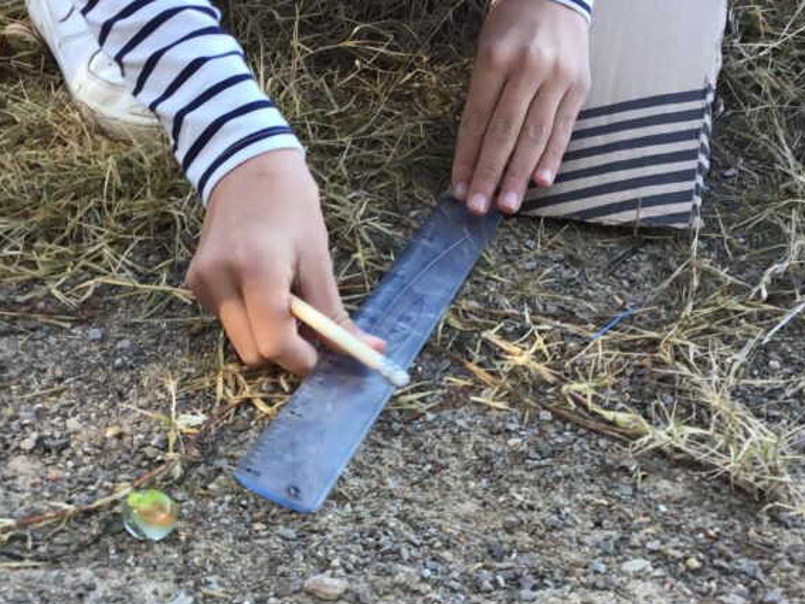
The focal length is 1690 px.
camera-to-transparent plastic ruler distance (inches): 28
